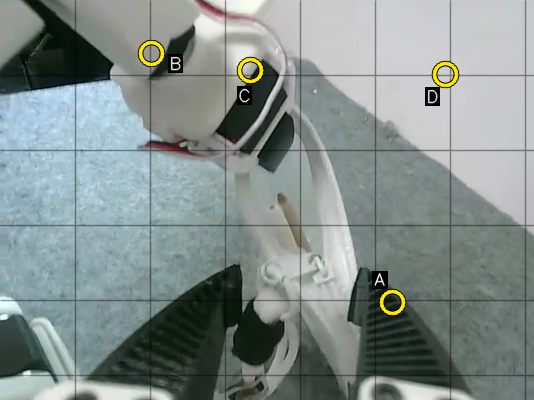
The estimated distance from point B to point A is 10.5 centimetres.
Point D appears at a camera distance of 54.7 centimetres.
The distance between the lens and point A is 10.7 centimetres.
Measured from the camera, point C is 13.7 centimetres away.
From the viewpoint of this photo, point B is 11.8 centimetres away.
